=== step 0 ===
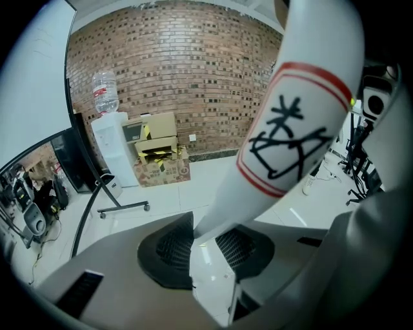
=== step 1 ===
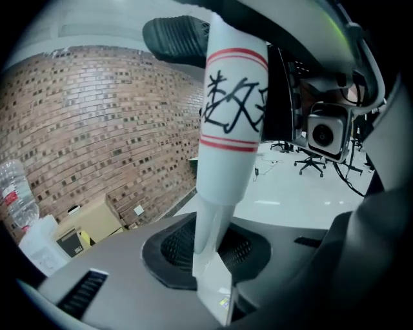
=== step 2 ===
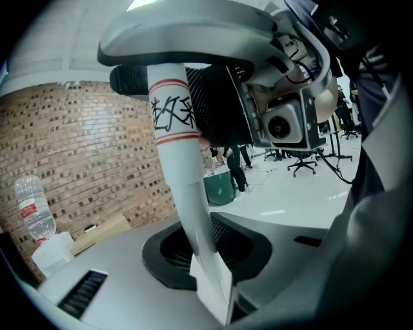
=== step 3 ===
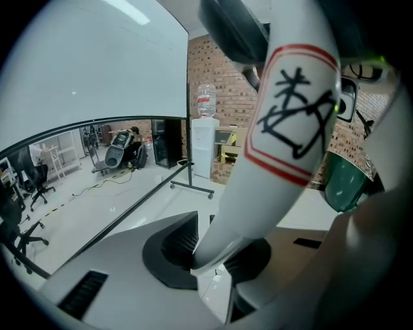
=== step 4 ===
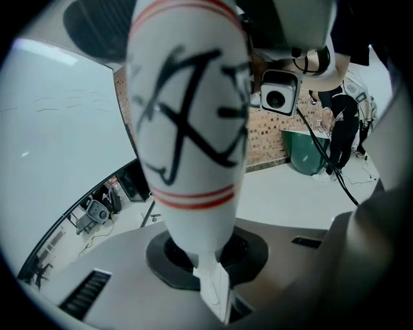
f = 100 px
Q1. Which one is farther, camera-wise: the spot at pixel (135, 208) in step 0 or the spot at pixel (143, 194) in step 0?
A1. the spot at pixel (143, 194) in step 0

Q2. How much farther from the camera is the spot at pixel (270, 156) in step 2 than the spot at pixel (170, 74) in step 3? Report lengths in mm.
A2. 2891 millimetres

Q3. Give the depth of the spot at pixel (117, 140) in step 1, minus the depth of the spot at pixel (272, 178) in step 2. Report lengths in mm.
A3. -1075 millimetres

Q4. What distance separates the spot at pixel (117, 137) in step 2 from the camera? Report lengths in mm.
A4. approximately 937 millimetres

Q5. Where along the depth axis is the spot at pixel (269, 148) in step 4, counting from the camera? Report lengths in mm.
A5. approximately 1467 millimetres

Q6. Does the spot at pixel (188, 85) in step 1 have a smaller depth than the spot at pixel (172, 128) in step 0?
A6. no

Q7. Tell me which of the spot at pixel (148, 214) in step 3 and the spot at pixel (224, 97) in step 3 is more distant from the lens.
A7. the spot at pixel (224, 97) in step 3

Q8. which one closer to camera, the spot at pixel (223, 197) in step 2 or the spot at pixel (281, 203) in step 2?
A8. the spot at pixel (281, 203) in step 2

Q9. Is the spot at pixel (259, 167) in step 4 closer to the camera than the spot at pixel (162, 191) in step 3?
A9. no

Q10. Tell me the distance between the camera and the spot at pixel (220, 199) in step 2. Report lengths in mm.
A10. approximately 1635 millimetres

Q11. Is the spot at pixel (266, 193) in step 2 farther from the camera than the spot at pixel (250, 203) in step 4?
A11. yes

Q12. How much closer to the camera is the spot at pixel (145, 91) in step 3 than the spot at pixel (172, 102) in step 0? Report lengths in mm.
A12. 674 millimetres

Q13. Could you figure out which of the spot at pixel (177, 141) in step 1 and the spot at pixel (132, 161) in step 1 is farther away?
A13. the spot at pixel (177, 141) in step 1

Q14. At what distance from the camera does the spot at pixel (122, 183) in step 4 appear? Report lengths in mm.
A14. approximately 1415 millimetres

